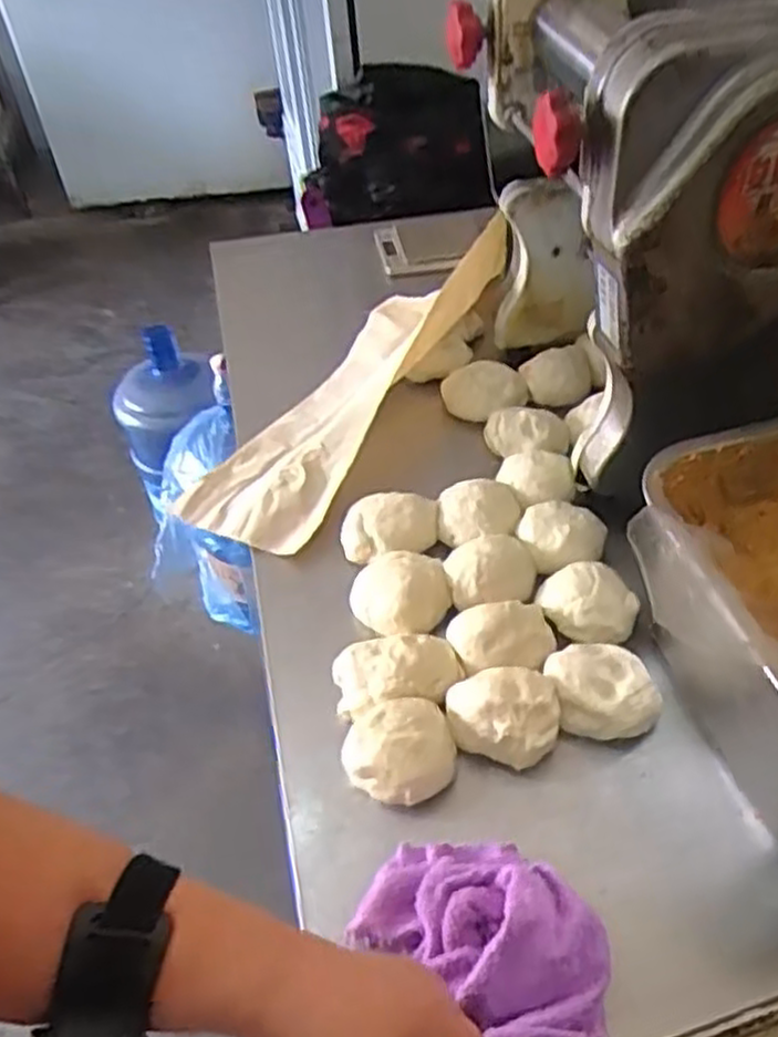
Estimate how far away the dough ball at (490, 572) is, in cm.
65.1
